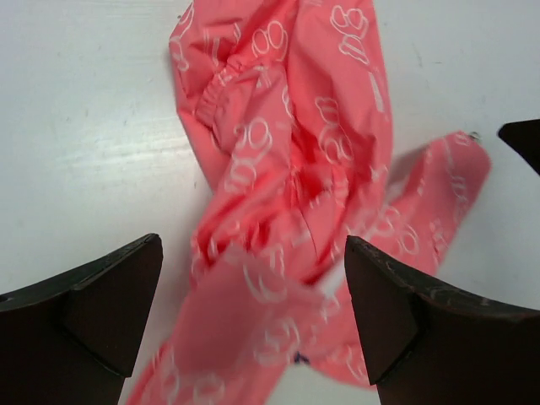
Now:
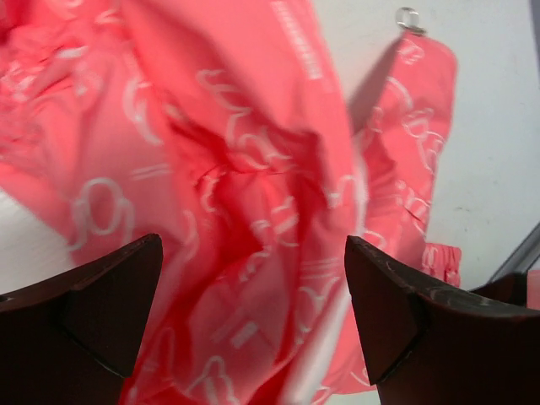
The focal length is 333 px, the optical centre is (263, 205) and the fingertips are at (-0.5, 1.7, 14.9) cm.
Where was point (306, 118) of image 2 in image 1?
[370, 128]
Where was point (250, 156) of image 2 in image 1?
[329, 154]
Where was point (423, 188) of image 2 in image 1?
[446, 232]
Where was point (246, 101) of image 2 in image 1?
[337, 119]
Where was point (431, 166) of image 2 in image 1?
[456, 221]
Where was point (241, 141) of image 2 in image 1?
[326, 143]
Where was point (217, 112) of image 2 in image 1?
[318, 123]
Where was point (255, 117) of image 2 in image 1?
[339, 129]
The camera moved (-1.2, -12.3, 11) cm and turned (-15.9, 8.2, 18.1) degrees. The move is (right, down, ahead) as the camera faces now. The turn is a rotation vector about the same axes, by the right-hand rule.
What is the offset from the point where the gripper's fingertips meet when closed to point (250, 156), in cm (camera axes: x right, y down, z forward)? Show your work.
Match in image 1: (329, 154)
Lens distortion: small
With the camera's turn undone = (329, 154) rotated by (15.9, -8.2, -18.1) degrees = (249, 43)
Disparity in y = 43 - 156 = -113 px
Pixels from centre = 43 - 205 = -162 px
Depth = (focal length * move down - pixels from centre * move ahead) / disparity = (333 * (-12.3) - (-162) * 11) / (-113) = (-4095.9 - (-1782)) / (-113) = -2313.9 / (-113) = 20.5 cm
Right of the camera = (x - centre x) * depth / focal length = (250 - 263) * 20.5 / 333 = -0.8 cm
Down from the camera = (y - centre y) * depth / focal length = (156 - 205) * 20.5 / 333 = -3.0 cm
Offset = (right, down, depth) - fingertips = (-0.8, -3.0, 20.5) - (-0.5, 1.7, 14.9) = (-0.3, -4.7, 5.6) cm
Between the fingers? no
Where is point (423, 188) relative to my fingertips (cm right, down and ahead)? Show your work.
Match in image 1: (446, 232)
Lens distortion: small
With the camera's turn undone = (446, 232) rotated by (15.9, -8.2, -18.1) degrees = (379, 91)
Disparity in y = 91 - 188 = -97 px
Pixels from centre = 91 - 205 = -114 px
Depth = (focal length * move down - pixels from centre * move ahead) / disparity = (333 * (-12.3) - (-114) * 11) / (-97) = (-4095.9 - (-1254)) / (-97) = -2841.9 / (-97) = 29.3 cm
Right of the camera = (x - centre x) * depth / focal length = (423 - 263) * 29.3 / 333 = 14.1 cm
Down from the camera = (y - centre y) * depth / focal length = (188 - 205) * 29.3 / 333 = -1.5 cm
Offset = (right, down, depth) - fingertips = (14.1, -1.5, 29.3) - (-0.5, 1.7, 14.9) = (14.6, -3.2, 14.4) cm
Between the fingers? no
